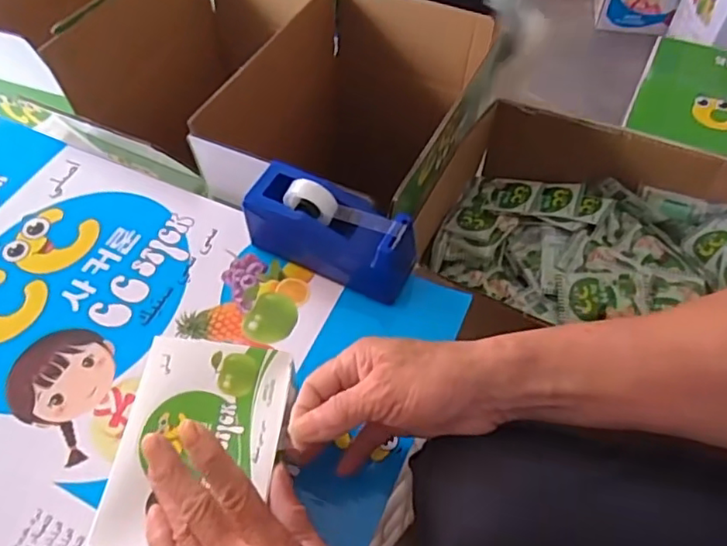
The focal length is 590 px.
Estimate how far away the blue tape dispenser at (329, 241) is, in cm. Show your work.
Opposite edges: (246, 193), (414, 267)
True size: about 16.3 cm
Apparent size = sqrt((414 - 246)^2 + (267 - 193)^2) = 184 px
Distance = focal length * true size / apparent size = 590 * 16.3 / 184 = 52.3 cm
